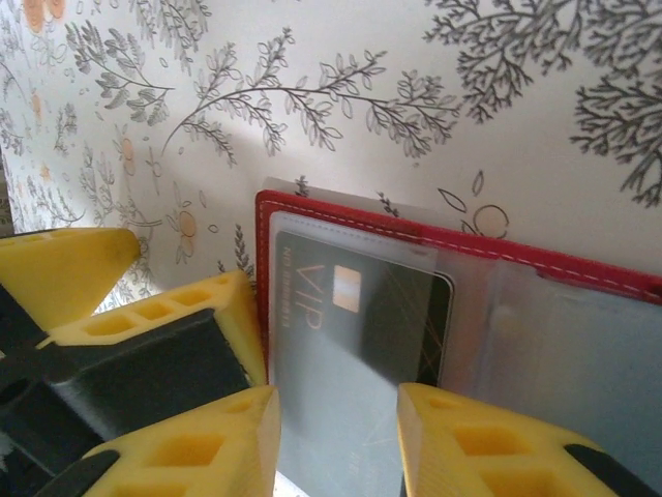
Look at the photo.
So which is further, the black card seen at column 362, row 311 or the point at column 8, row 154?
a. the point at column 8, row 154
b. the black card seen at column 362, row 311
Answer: a
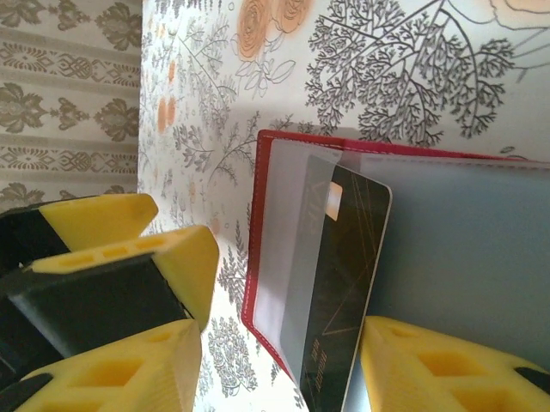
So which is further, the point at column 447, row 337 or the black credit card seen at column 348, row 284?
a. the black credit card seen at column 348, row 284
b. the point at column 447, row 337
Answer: a
